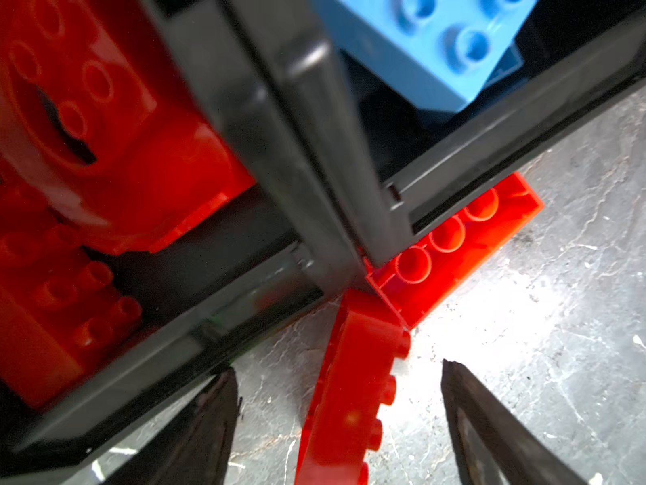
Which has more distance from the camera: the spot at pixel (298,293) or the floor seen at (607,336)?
The floor seen at (607,336) is more distant.

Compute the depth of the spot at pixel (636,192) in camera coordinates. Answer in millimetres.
Around 111 millimetres.

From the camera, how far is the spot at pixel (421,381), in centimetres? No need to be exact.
I'd say 12 centimetres.

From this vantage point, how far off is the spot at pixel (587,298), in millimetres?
The camera is 115 millimetres from the spot at pixel (587,298).

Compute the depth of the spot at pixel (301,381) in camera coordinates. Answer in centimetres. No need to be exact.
Looks like 12 centimetres.

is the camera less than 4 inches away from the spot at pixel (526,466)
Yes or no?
Yes

